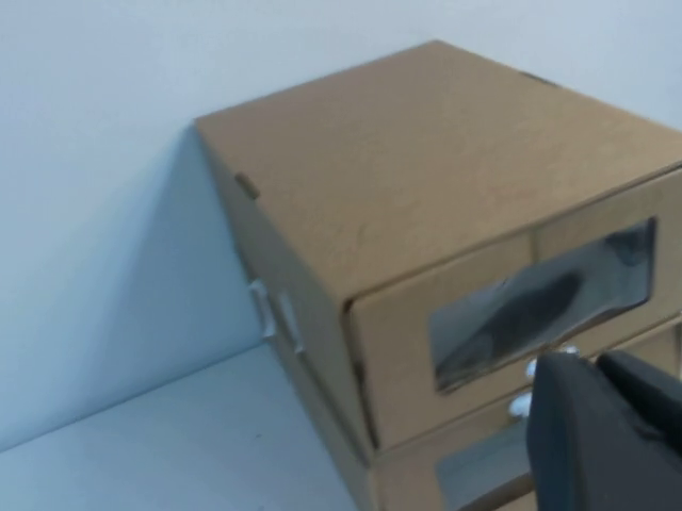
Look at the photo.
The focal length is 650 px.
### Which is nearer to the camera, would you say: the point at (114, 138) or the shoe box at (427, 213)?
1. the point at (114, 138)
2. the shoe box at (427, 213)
2.

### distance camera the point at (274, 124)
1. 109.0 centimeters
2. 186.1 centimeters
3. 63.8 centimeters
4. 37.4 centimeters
3.

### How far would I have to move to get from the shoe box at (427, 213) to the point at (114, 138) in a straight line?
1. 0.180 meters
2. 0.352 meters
2.

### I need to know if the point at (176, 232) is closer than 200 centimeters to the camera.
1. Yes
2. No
1.

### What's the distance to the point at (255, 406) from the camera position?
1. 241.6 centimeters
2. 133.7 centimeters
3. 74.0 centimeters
3.

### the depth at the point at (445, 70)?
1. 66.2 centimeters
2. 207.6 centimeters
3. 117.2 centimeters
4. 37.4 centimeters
1.

